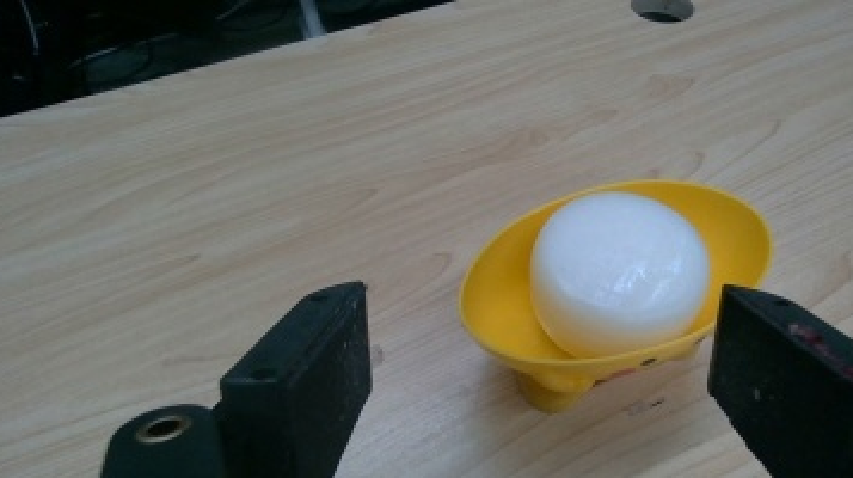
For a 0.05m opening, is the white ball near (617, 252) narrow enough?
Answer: No
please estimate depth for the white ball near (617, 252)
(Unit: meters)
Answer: 0.185m
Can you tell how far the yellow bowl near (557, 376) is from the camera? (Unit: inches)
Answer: 7.1in
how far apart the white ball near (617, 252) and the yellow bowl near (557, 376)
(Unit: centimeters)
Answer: 4.9cm
